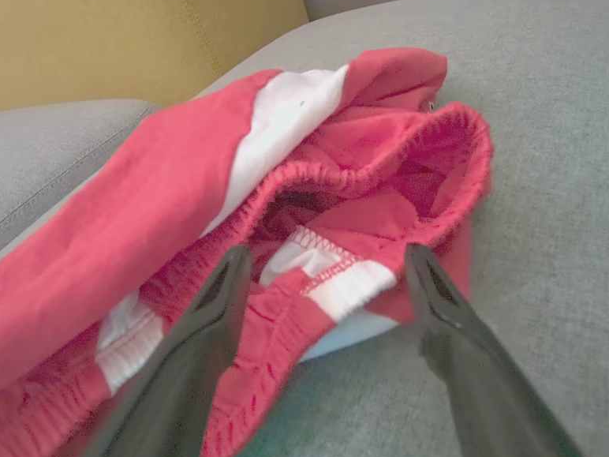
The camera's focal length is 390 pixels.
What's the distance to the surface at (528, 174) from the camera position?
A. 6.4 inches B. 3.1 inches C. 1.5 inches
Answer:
A.
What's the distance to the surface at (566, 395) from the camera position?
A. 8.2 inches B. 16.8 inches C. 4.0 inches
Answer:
C.
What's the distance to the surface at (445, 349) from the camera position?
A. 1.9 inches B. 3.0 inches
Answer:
B.
